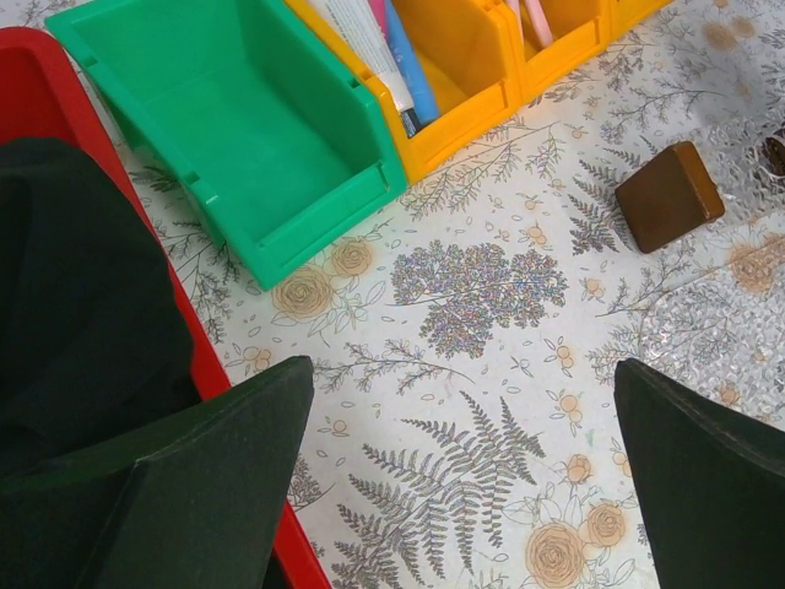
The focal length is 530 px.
**From fingertips to the red tray at x=16, y=91, what's the distance?**
~32.5 cm

